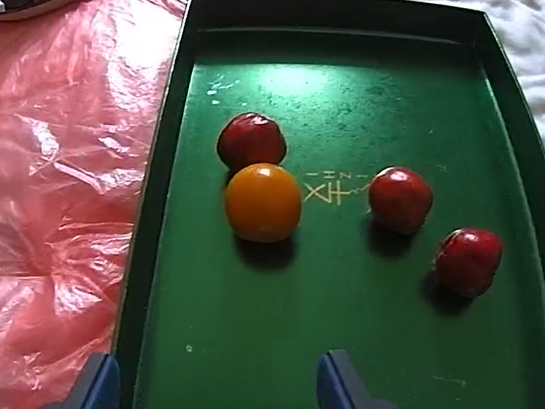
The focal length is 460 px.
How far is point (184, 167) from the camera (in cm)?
26.2
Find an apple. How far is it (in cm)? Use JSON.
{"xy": [399, 194], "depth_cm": 20.9}
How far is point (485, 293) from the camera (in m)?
0.21
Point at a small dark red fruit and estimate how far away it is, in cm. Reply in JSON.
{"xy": [469, 255], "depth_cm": 19.0}
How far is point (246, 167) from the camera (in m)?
0.22
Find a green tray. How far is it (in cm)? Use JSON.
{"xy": [224, 333], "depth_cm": 21.6}
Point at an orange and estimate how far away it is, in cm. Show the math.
Location: (262, 201)
Endpoints: (262, 163), (262, 242)
Size in pixels = 242 − 163 = 79 px
Actual size ≈ 3.8 cm
Distance from the camera = focal length × actual size / size in pixels = 460 × 3.8 / 79 = 22.1 cm
